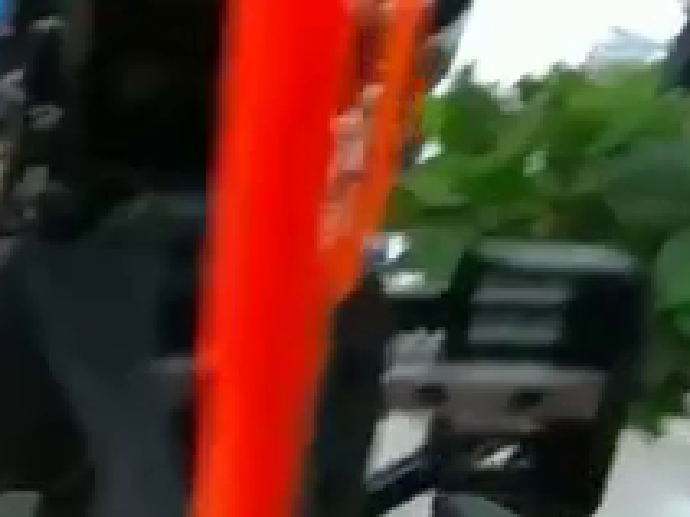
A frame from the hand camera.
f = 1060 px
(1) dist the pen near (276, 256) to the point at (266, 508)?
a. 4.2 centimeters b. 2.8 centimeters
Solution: b
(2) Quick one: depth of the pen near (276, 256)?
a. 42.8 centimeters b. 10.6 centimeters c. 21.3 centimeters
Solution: b
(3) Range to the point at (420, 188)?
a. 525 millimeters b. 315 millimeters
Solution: a
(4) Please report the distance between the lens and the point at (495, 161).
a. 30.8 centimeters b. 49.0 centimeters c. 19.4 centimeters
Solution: b
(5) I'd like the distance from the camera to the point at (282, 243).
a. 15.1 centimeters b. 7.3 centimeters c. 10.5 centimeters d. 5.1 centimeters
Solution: c
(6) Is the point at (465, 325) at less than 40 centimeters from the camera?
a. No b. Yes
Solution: b
